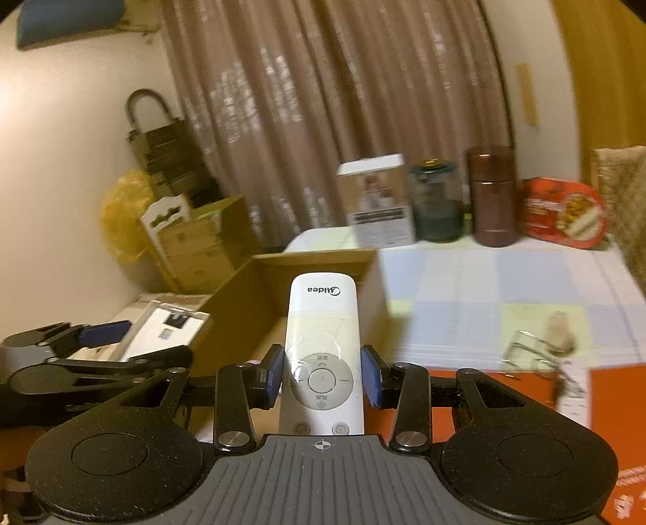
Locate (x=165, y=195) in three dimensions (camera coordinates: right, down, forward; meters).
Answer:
(-0.948, -0.506, 1.602)

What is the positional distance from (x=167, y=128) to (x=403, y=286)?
1.936 meters

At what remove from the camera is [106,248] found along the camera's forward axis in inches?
54.38

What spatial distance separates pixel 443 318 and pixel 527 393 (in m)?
0.183

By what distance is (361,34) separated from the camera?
1.131 metres

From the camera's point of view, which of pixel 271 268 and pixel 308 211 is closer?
pixel 271 268

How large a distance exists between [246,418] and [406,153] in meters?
1.577

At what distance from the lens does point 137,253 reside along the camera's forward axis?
1.406 meters

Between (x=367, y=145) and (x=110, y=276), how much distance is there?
158.0cm

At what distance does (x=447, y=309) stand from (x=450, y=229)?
0.762ft

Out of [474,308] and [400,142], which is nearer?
[474,308]

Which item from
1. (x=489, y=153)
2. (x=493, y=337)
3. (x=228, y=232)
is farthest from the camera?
(x=228, y=232)

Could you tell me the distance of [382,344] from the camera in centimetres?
41.4

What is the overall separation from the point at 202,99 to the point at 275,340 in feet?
6.016

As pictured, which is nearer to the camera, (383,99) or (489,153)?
(489,153)

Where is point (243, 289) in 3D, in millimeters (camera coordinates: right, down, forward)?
(-126, 16, 472)

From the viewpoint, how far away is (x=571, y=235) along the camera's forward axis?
17.91 inches

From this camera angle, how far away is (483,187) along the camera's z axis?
1.680 ft

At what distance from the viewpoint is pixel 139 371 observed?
0.152 metres

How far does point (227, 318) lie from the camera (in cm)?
43.7

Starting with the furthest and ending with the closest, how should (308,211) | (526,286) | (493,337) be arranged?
1. (308,211)
2. (526,286)
3. (493,337)

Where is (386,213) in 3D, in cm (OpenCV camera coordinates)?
(13.5, -14.0, 62.3)

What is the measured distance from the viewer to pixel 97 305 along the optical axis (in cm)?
133.4
